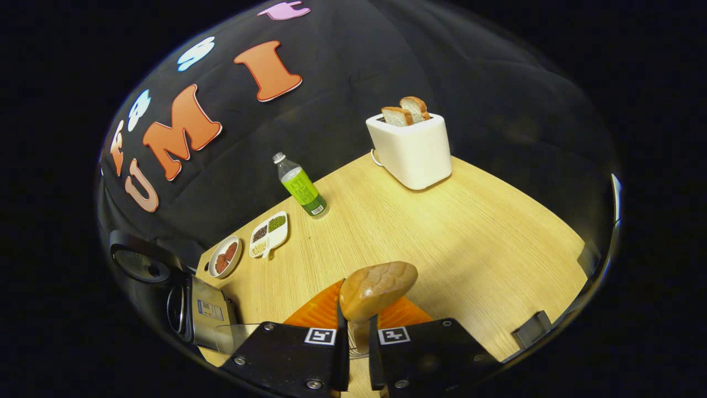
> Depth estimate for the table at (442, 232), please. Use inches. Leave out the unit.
10.5
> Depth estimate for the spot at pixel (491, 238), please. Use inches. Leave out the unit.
8.3
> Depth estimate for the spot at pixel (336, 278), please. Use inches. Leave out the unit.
11.2
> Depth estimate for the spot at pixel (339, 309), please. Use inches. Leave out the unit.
3.6
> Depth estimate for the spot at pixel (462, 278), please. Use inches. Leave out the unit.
7.5
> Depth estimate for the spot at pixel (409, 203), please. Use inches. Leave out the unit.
14.0
